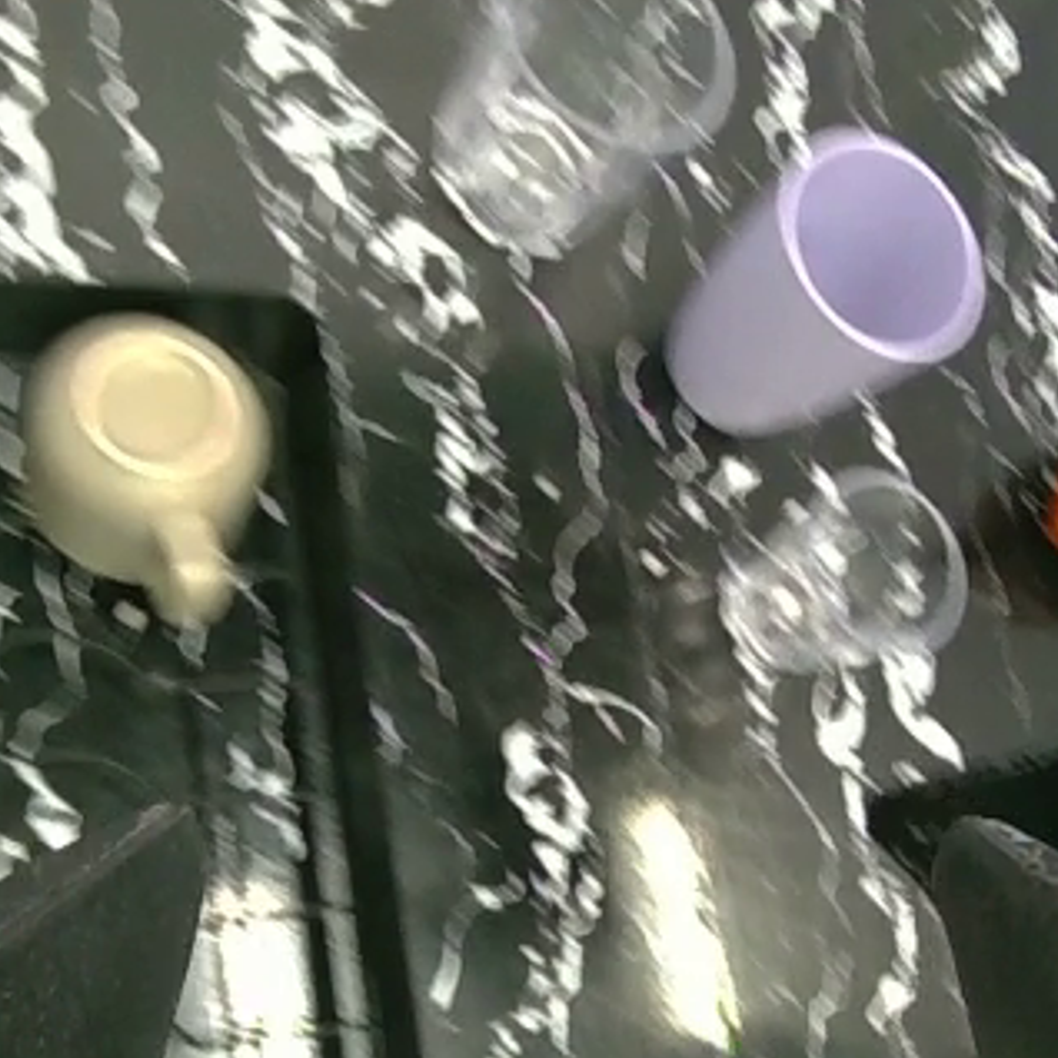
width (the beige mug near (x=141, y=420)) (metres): 0.062
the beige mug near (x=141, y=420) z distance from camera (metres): 0.341
